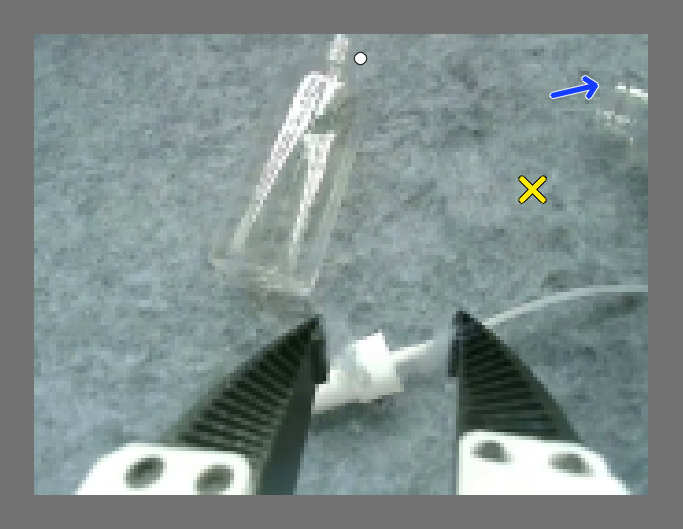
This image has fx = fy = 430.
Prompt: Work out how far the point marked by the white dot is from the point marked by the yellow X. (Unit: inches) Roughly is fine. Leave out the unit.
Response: 4

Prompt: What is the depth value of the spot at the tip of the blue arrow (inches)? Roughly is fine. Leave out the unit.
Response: 8

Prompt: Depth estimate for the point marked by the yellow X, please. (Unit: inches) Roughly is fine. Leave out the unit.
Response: 8

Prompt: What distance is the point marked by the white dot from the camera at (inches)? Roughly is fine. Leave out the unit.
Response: 9

